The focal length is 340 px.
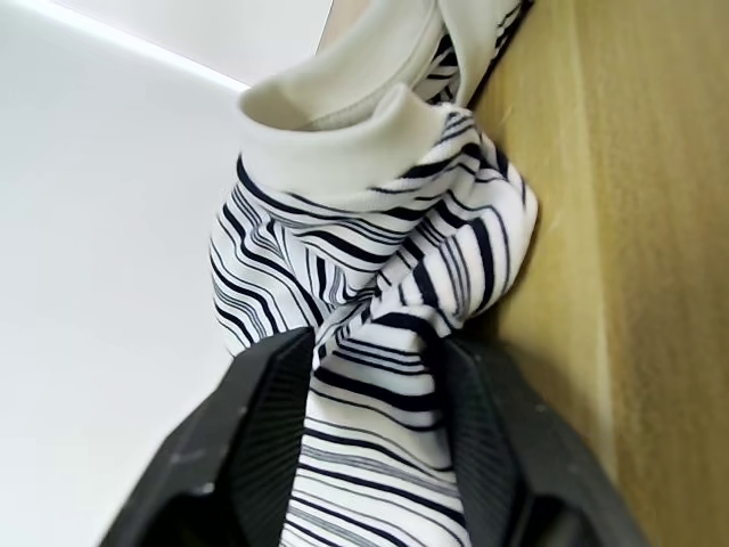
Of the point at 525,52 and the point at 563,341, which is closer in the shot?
the point at 563,341

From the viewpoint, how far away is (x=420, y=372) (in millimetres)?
84

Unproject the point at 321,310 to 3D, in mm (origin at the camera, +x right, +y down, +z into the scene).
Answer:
(-18, 6, 129)

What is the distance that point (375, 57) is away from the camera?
0.100m

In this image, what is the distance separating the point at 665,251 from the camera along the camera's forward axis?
68 mm

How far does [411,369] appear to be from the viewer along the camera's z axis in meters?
0.085

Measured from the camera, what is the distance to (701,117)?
0.066m

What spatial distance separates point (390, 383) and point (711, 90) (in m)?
0.091

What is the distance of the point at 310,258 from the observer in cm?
11.9

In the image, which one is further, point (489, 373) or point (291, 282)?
point (291, 282)

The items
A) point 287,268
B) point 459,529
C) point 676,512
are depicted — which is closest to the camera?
point 676,512

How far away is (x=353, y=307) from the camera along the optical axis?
0.368 feet

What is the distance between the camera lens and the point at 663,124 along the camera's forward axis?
0.235 feet

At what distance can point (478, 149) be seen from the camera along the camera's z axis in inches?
3.60

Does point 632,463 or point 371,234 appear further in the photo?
point 371,234

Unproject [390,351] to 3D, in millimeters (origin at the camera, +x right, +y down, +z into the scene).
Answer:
(5, 14, 86)

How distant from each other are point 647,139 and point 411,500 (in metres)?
0.104

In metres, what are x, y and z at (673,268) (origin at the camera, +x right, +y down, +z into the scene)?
(0.058, -0.005, 0.066)

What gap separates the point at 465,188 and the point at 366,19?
0.056 metres

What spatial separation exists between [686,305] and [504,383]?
0.120ft

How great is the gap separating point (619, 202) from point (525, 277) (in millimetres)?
25

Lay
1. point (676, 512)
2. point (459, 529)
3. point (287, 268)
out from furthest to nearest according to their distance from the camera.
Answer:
point (287, 268), point (459, 529), point (676, 512)

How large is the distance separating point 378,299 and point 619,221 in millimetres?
58
